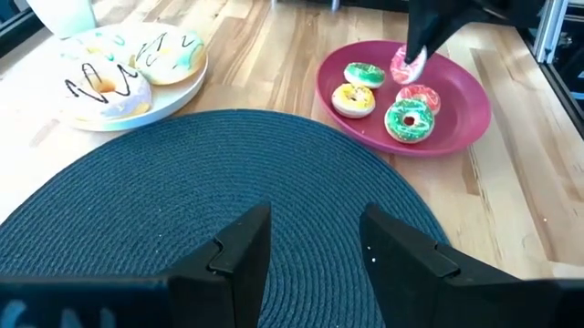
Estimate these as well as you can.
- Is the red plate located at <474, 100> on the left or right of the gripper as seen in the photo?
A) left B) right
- B)
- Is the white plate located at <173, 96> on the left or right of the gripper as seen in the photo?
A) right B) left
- B)
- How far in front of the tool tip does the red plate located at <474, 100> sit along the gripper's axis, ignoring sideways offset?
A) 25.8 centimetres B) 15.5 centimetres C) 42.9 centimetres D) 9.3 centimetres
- A)
